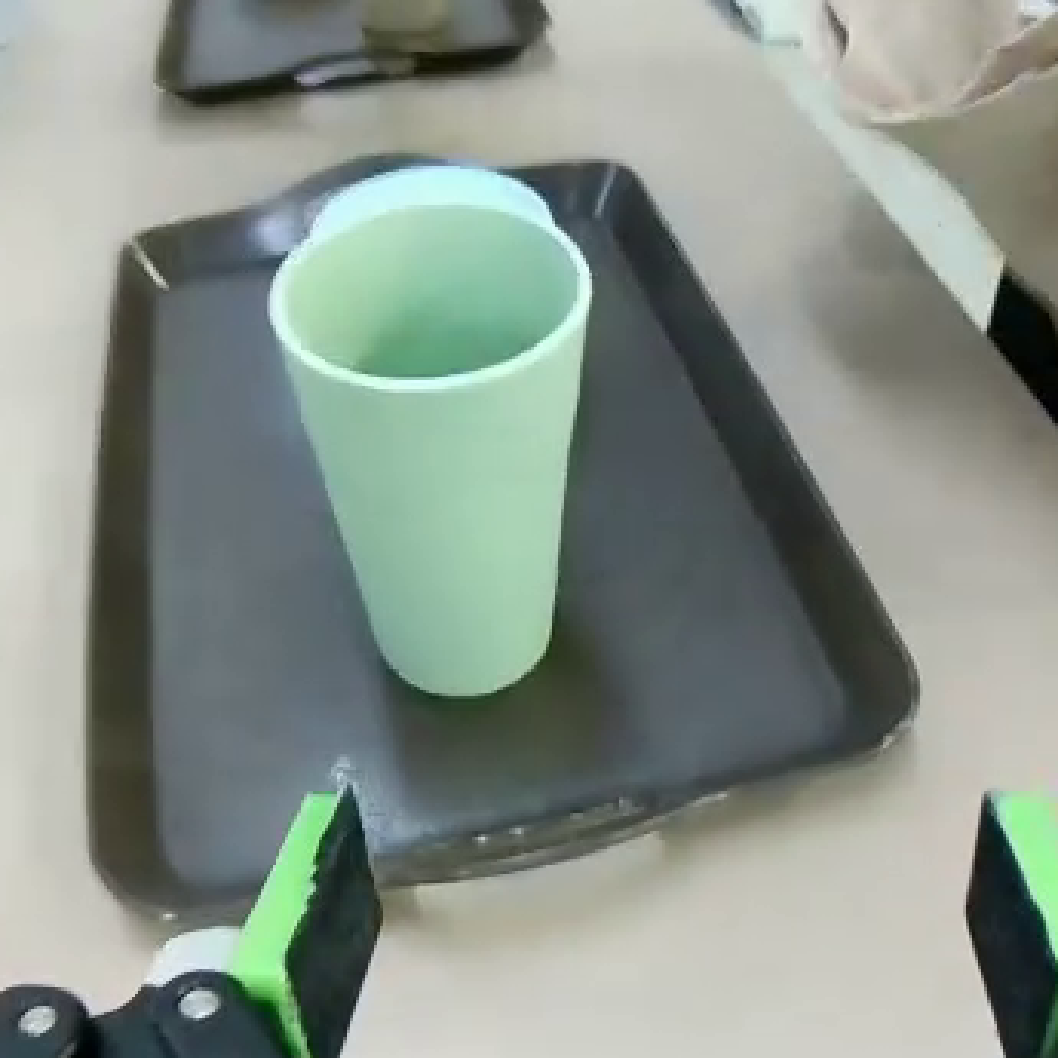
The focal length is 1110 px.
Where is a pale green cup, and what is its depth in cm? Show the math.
Location: (430, 320)
Endpoints: (305, 424), (570, 454)
Size in the image = sqrt((570 - 305)^2 + (454 - 424)^2) = 267 px
Actual size ≈ 7.7 cm
Distance from the camera = focal length * actual size / size in the image = 1110 * 7.7 / 267 = 32.0 cm
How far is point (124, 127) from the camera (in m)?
0.679
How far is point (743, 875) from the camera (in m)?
0.352
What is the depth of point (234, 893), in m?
0.327
